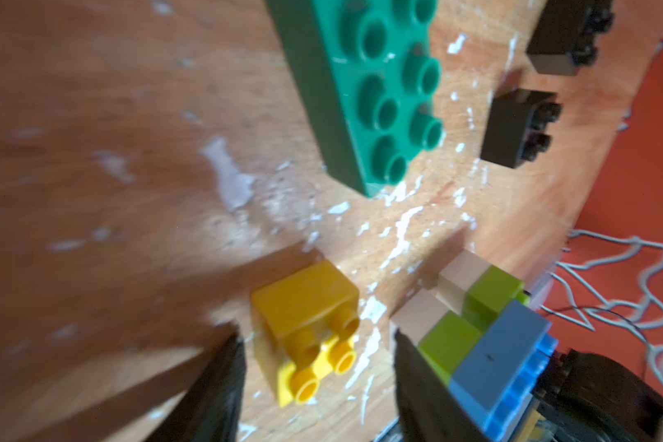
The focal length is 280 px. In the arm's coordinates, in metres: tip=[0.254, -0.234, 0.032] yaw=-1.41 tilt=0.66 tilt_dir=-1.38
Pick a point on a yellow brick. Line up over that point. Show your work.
Yellow brick: at (308, 328)
Going straight down, the gripper lands at: (313, 348)
Error right in the picture: about -0.004 m
Error up in the picture: about 0.017 m
Picture right, in the arm's axes = (cos(yaw), sin(yaw)) = (cos(-1.41), sin(-1.41)) = (0.160, -0.987)
Picture up, in the arm's axes = (-sin(yaw), cos(yaw)) = (0.987, 0.160)
Move = error right * picture right + error up * picture up = -0.004 * (0.160, -0.987) + 0.017 * (0.987, 0.160) = (0.016, 0.007) m
Goal = tip + move = (0.254, -0.234) + (0.016, 0.007) = (0.270, -0.227) m
Length of the move = sqrt(0.016^2 + 0.007^2) = 0.017 m
Already lined up (within 0.02 m)? 0.017 < 0.02, so yes
